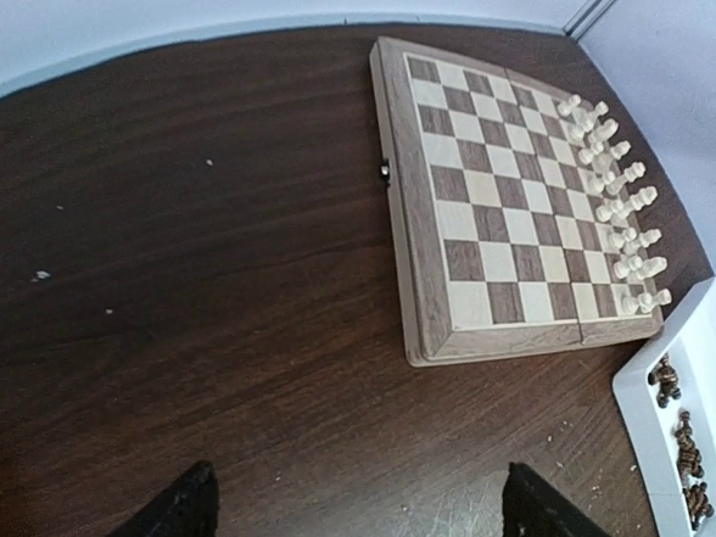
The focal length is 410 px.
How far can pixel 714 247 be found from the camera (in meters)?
0.500

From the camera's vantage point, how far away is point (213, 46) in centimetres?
30.9

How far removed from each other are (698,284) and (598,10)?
18.49 inches

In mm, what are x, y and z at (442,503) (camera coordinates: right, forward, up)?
(57, 239, -156)

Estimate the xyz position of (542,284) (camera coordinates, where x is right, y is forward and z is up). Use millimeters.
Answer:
(142, 294, -12)

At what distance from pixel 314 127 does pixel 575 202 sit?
0.797 feet

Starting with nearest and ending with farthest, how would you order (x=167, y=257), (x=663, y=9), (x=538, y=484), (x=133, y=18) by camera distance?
(x=538, y=484) → (x=167, y=257) → (x=133, y=18) → (x=663, y=9)

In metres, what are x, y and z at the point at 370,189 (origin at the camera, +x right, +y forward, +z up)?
(0.010, 0.304, 0.059)

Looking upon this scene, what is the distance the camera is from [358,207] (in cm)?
29.5

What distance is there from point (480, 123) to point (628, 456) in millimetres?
339

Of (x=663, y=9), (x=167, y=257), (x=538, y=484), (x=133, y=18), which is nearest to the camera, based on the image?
(x=538, y=484)

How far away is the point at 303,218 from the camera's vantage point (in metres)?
0.279

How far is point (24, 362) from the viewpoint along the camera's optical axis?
0.188 metres

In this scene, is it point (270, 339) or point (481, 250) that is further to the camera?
point (481, 250)

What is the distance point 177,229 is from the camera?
0.248m

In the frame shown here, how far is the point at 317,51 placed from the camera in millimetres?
341

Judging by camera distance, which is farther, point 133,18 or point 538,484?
point 133,18

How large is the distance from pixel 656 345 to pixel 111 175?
19.33 inches

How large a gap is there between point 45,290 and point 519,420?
0.340 metres

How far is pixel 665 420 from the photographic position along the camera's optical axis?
0.324m

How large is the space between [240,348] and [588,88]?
0.572 metres

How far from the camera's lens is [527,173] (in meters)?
0.331
